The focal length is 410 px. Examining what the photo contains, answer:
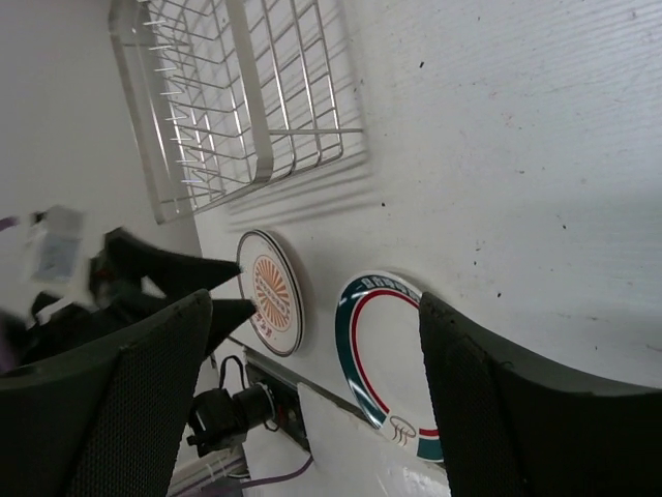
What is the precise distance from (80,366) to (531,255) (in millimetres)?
254

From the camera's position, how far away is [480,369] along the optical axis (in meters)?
0.086

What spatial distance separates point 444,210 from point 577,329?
0.393 ft

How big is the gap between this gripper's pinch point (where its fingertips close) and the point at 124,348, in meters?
0.072

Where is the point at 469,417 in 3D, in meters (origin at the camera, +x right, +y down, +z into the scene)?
(0.032, 0.038, 0.094)

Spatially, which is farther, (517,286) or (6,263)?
(6,263)

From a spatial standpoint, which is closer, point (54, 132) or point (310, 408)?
point (310, 408)

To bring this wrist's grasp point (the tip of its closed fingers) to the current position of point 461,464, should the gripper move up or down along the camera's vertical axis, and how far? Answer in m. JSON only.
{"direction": "down", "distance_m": 0.035}

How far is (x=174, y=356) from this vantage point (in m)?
0.112

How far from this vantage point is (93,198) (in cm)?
79.9

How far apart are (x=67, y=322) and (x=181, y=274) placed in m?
0.104

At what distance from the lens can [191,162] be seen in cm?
76.3

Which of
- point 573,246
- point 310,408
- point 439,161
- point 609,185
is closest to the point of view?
point 609,185

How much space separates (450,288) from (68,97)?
81.1 centimetres

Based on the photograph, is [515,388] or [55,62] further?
[55,62]

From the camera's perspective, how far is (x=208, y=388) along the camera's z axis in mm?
965

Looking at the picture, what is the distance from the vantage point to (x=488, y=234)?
281mm

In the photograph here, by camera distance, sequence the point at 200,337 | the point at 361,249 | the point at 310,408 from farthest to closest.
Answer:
the point at 310,408 > the point at 361,249 > the point at 200,337

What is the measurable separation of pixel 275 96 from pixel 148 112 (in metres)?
0.261

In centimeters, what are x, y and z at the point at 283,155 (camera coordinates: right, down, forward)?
(-5.7, -11.8, 48.3)

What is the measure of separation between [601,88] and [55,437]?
259mm

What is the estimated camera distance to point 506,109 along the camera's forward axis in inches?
9.84

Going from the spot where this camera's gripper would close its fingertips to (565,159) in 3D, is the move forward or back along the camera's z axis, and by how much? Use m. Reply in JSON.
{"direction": "forward", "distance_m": 0.079}

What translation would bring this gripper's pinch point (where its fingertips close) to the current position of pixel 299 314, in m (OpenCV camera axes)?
(-0.033, 0.057, 0.355)

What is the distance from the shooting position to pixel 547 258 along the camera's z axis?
0.250m

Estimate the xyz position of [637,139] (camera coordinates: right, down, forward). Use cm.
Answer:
(15.2, -5.7, 19.9)

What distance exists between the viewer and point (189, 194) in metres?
0.827
